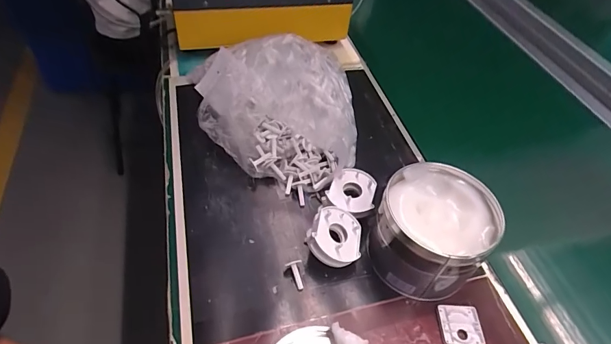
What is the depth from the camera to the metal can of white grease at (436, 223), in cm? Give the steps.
Edge pixels: (435, 162), (435, 301)
Physical size across the view ≈ 16.7 cm
Size in pixels = 301 - 162 = 139 px
Focal length ≈ 380 px
Depth = focal length · physical size / size in pixels = 380 · 16.7 / 139 = 45.7 cm
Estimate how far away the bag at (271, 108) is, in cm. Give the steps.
Edge pixels: (221, 47), (329, 184)
Physical size across the view ≈ 26.7 cm
Size in pixels = √((329 - 221)² + (184 - 47)²) = 174 px
Depth = focal length · physical size / size in pixels = 380 · 26.7 / 174 = 58.3 cm
